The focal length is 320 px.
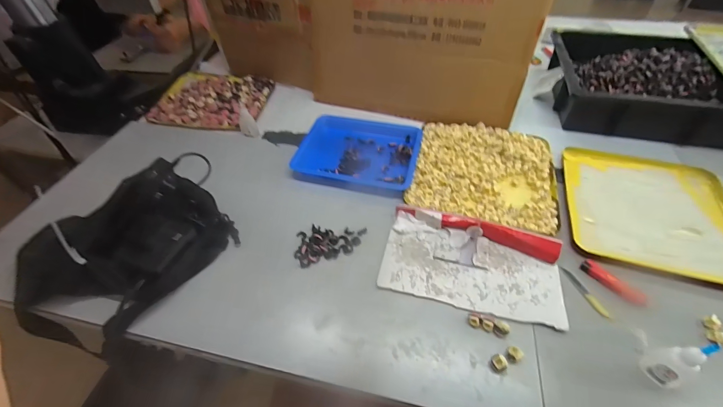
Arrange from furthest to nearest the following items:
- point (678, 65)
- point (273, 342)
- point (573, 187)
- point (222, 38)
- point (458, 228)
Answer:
1. point (222, 38)
2. point (678, 65)
3. point (573, 187)
4. point (458, 228)
5. point (273, 342)

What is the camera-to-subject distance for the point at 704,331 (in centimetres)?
38.2

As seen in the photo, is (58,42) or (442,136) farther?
(58,42)

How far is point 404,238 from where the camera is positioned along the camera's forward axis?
481 mm

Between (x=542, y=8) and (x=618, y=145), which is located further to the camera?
(x=618, y=145)

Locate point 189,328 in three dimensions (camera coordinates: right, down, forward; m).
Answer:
(-0.210, 0.153, 0.391)

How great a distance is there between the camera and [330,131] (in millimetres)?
637

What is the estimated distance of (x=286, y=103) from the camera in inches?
29.07

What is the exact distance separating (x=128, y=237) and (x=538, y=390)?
0.54m

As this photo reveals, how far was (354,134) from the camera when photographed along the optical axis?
0.64m

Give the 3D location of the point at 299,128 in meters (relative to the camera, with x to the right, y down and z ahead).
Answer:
(-0.133, -0.160, 0.683)

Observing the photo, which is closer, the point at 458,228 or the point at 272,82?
the point at 458,228

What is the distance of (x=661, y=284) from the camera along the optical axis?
435 millimetres

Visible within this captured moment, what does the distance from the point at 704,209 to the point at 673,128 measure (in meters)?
0.18

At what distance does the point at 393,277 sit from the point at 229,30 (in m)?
0.65

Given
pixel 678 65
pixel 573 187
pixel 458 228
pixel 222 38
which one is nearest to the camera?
pixel 458 228

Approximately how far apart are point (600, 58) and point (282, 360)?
0.86 meters

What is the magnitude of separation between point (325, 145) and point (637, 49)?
2.238ft

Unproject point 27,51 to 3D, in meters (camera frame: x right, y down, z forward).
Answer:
(-0.772, -0.350, 0.738)

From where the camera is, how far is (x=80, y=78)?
0.82 m

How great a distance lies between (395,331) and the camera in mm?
393

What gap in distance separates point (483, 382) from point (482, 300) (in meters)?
0.10

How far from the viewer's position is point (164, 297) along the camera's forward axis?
42.3 centimetres
